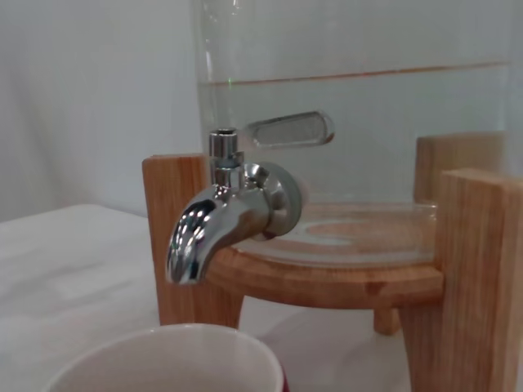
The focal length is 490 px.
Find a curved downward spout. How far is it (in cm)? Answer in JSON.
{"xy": [196, 242], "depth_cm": 17.7}
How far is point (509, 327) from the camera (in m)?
0.180
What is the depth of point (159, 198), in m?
0.269
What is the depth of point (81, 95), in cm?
69.7
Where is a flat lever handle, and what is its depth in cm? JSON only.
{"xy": [290, 129], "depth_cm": 16.1}
